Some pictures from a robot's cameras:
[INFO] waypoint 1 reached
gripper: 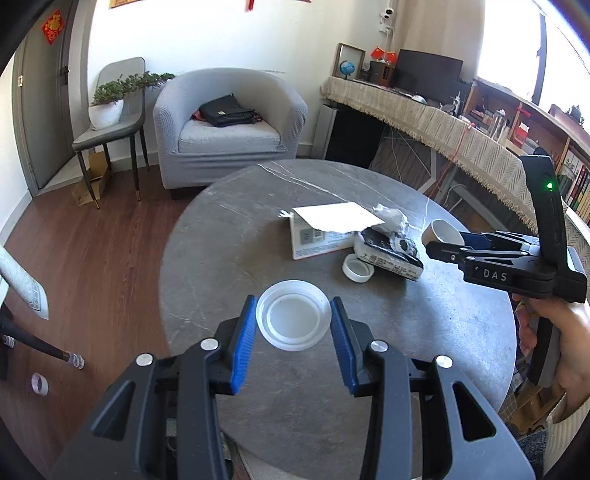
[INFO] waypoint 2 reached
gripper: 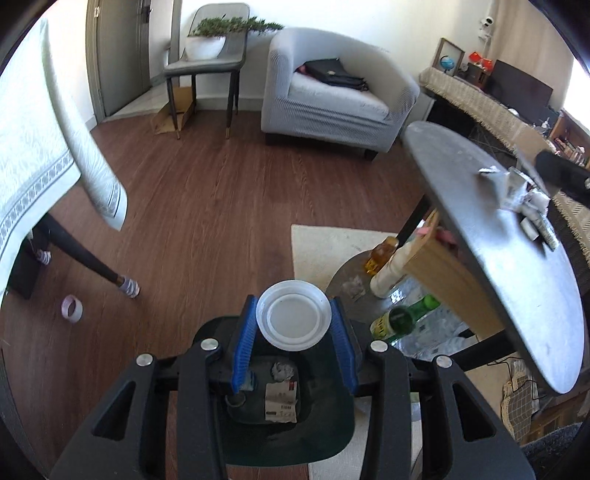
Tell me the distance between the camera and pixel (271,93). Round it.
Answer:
Around 32 inches
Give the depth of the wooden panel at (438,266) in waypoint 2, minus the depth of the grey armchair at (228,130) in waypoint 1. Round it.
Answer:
-27 inches
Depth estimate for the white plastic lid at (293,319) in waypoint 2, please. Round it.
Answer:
Around 5 inches
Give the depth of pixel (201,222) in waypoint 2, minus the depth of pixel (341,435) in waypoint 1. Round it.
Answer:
25 inches
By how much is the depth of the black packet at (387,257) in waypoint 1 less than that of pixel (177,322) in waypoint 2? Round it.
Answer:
13 inches
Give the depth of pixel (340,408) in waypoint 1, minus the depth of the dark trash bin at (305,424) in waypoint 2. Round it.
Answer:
-11 inches
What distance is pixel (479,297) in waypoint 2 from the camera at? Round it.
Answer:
Around 9 inches
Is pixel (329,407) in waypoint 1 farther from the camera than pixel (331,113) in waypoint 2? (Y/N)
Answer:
N
